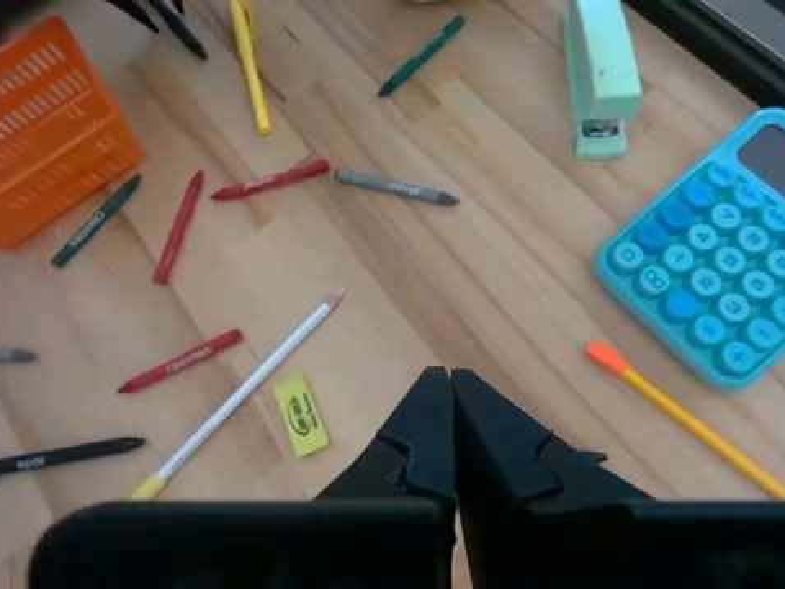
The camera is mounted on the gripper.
<question>Tap the yellow-green eraser on its left side, camera view. Does the yellow-green eraser end up closer or farther, relative to the blue calculator?</question>
<answer>closer</answer>
<question>Suppose the pale pencil at column 236, row 401 leans over sideways onto the orange-tipped pencil at column 686, row 419. Which side of the pale pencil at column 236, row 401 should be propped, left or right, camera's view?</question>
<answer>right</answer>
<question>Suppose the pale pencil at column 236, row 401 gets carried past the orange-tipped pencil at column 686, row 419 to its far side. Would it go left or right across the image?</question>
<answer>right</answer>
<question>If a person described the yellow-green eraser as being to the left of the blue calculator here, did they make an error?</question>
<answer>no</answer>
